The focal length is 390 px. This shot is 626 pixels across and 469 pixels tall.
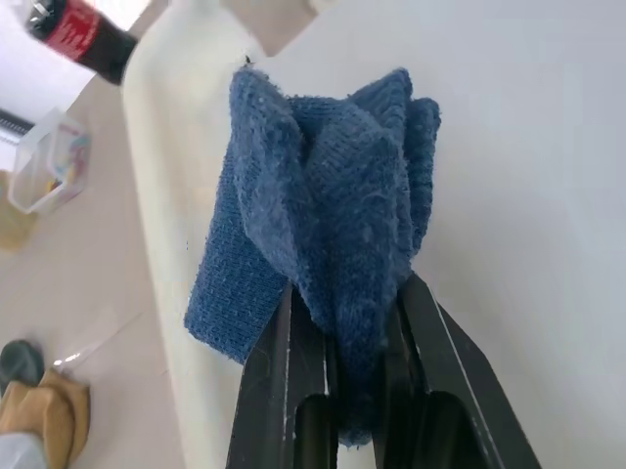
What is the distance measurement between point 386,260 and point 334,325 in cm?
1.4

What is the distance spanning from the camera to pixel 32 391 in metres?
0.359

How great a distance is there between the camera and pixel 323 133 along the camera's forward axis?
7.5cm

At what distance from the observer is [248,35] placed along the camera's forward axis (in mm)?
249

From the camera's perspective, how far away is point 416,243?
84 mm

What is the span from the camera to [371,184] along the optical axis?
0.214 feet

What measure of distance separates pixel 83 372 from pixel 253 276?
1.136 feet

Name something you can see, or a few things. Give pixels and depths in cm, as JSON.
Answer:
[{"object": "blue sock", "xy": [323, 244], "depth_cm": 6.6}]

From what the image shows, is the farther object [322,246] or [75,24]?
[75,24]

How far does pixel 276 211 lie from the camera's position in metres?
0.069

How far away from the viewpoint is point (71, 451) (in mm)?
323

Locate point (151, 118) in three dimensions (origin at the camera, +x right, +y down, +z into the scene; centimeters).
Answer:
(-9.0, -6.6, 22.2)

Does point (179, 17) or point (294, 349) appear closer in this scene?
point (294, 349)

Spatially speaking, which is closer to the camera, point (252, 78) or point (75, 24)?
point (252, 78)

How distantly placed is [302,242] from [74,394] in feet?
1.195

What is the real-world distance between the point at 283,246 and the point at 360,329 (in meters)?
0.019

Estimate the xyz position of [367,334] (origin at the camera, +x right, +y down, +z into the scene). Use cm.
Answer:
(1.0, 1.6, 6.2)

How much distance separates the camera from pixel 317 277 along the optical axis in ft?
0.211
